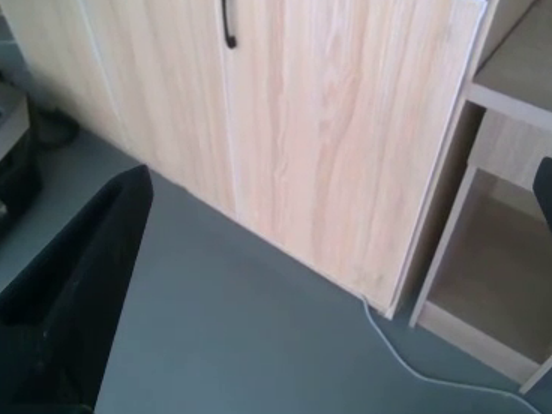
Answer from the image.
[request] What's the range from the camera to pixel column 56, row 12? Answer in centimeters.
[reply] 114.8
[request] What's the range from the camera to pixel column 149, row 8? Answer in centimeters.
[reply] 93.6
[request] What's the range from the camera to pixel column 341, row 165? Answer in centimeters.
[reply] 88.5
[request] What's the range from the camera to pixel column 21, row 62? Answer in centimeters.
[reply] 166.6
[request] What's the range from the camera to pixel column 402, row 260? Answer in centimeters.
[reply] 94.7
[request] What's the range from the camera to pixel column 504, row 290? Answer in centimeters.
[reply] 106.3
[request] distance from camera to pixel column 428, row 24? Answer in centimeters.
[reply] 62.6
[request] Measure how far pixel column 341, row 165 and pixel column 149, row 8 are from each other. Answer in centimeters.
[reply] 47.1
